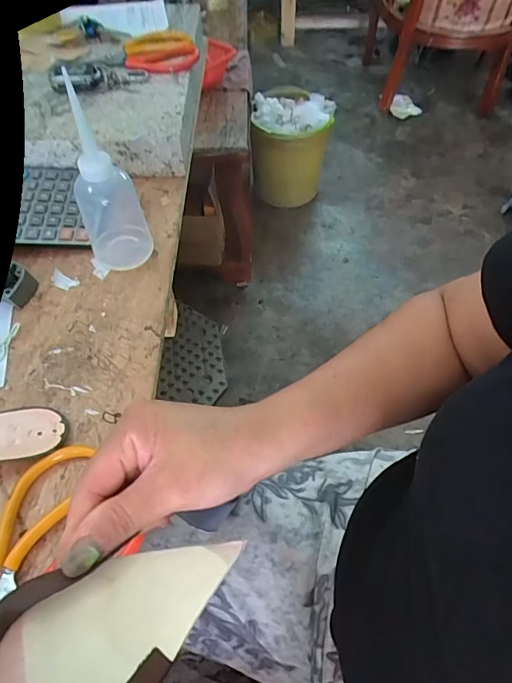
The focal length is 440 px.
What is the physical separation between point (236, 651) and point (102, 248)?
1.454 ft

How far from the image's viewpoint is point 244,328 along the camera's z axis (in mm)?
1289

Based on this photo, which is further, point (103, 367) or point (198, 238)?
point (198, 238)

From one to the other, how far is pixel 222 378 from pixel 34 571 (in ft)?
2.920

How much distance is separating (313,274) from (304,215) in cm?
29.4

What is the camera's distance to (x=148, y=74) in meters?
0.615

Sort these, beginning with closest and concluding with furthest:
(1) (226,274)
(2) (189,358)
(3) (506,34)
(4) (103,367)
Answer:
1. (4) (103,367)
2. (2) (189,358)
3. (1) (226,274)
4. (3) (506,34)

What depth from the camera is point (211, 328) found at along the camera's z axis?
1298mm

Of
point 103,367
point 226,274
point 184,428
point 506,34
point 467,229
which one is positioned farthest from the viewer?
point 506,34

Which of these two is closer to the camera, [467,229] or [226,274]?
[226,274]

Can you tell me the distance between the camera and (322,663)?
1.171ft

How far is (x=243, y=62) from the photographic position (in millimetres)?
1251

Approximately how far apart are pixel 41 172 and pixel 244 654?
0.599 m

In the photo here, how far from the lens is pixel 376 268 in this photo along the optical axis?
4.696ft

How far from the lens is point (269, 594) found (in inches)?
17.17

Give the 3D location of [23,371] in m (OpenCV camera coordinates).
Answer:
(-0.219, 0.028, 0.414)

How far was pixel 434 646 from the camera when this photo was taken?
0.697ft

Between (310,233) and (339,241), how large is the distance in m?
0.114

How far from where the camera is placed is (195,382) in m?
1.198

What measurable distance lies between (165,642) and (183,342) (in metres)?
1.077

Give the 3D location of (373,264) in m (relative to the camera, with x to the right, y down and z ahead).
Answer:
(0.382, -0.249, 1.436)

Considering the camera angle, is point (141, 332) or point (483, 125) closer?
point (141, 332)

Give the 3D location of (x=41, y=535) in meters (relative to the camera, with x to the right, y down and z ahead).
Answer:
(-0.161, 0.146, 0.331)
